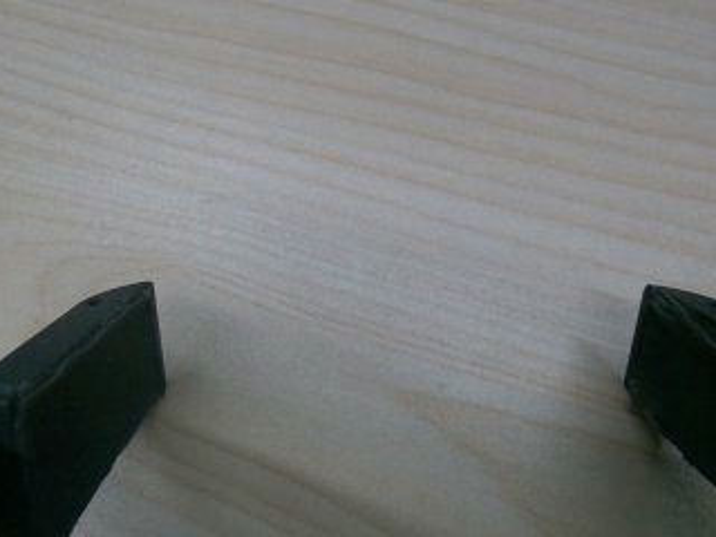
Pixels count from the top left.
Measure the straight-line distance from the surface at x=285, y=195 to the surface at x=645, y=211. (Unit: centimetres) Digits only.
8.7
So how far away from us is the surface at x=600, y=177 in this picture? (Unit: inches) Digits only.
4.8
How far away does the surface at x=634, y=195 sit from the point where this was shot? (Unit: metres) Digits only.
0.120
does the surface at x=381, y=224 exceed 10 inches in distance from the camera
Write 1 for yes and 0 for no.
0
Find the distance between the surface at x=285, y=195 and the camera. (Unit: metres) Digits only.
0.119
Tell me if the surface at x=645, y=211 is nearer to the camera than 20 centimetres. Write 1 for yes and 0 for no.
1
